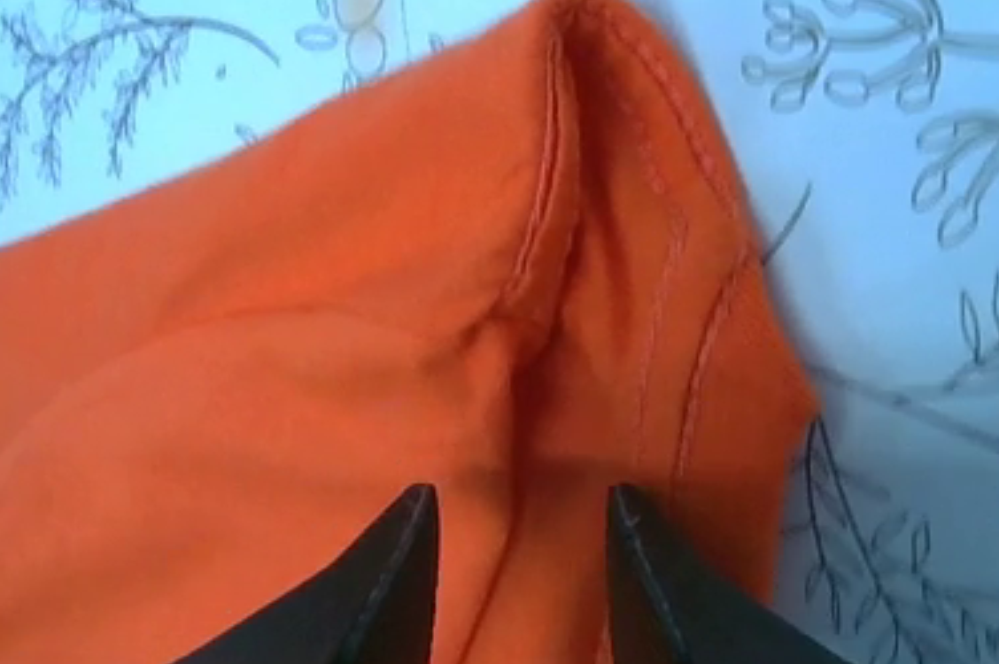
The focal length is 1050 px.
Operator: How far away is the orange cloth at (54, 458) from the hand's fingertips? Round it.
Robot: 5 inches
